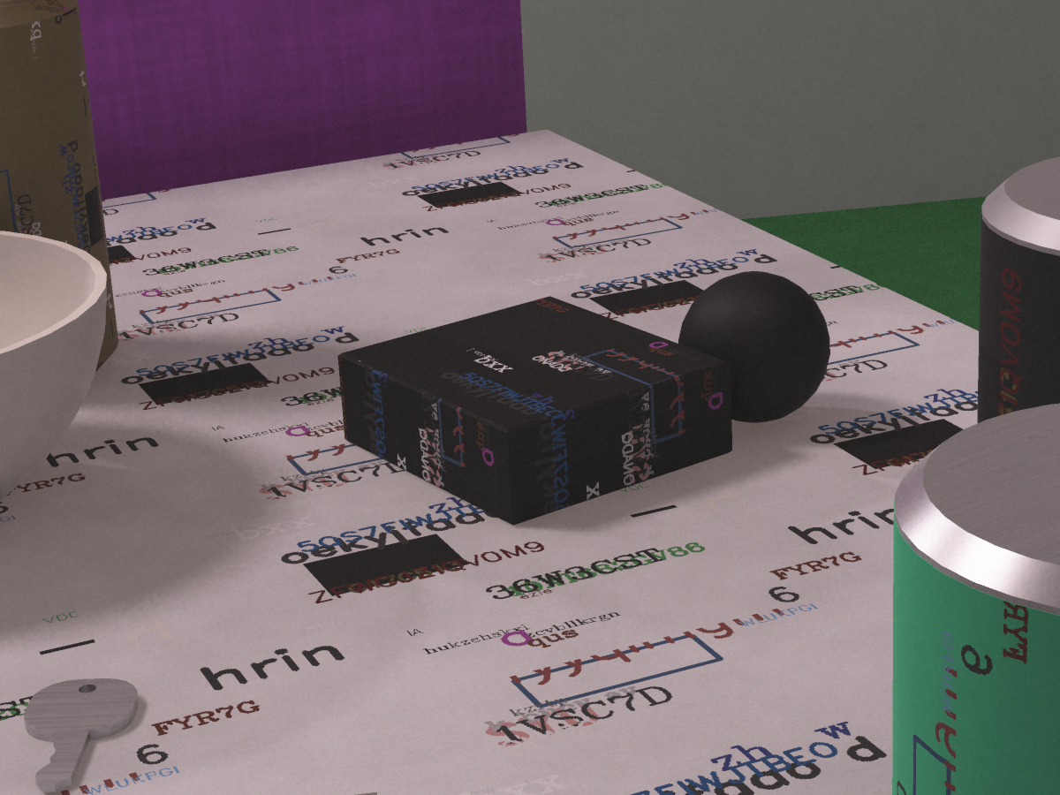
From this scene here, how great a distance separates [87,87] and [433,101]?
33.7cm

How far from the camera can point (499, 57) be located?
1.030m

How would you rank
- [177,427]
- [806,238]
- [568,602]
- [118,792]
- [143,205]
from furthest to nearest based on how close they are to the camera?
[806,238] → [143,205] → [177,427] → [568,602] → [118,792]

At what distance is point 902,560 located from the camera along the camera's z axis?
0.322m

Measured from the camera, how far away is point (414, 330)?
748mm

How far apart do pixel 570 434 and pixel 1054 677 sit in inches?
12.01

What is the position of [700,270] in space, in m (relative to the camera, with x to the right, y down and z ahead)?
(0.059, -0.044, 0.793)

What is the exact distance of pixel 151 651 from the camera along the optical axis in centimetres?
53.7

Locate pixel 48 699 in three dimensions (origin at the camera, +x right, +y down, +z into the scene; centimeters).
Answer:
(-10.7, 6.7, 51.0)

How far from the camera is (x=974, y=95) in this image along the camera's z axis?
13.518ft

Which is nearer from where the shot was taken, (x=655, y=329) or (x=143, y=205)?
(x=655, y=329)

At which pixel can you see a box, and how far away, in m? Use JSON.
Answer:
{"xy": [535, 406], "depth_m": 0.599}

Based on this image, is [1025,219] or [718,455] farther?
[718,455]

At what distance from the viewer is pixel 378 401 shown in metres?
0.635

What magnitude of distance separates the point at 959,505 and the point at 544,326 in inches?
13.74

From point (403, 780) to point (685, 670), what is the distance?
0.075 metres

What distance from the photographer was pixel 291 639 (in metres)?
0.539

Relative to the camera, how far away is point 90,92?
37.68 inches
